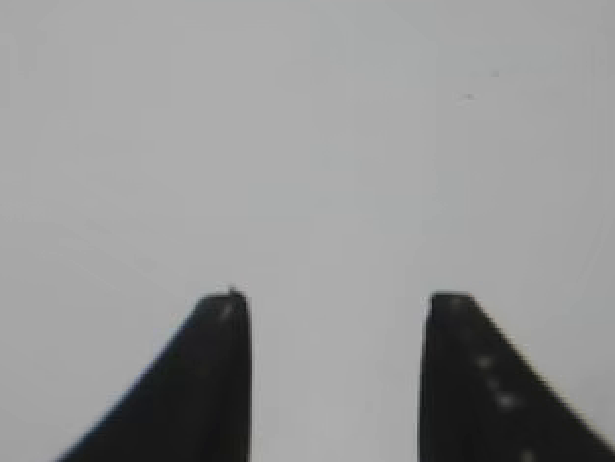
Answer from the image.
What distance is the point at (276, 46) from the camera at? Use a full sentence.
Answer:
Relative to the camera, the point at (276, 46) sits at a depth of 0.423 metres.
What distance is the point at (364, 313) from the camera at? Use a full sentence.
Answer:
Relative to the camera, the point at (364, 313) sits at a depth of 0.351 metres.
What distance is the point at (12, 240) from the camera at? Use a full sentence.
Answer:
Relative to the camera, the point at (12, 240) sits at a depth of 0.385 metres.
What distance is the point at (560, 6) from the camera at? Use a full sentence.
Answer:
Relative to the camera, the point at (560, 6) sits at a depth of 0.414 metres.
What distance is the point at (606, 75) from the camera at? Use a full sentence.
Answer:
Relative to the camera, the point at (606, 75) sits at a depth of 0.392 metres.
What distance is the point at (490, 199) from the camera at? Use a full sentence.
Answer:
Relative to the camera, the point at (490, 199) sits at a depth of 0.368 metres.
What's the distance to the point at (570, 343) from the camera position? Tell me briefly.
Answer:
The depth at the point at (570, 343) is 0.337 metres.
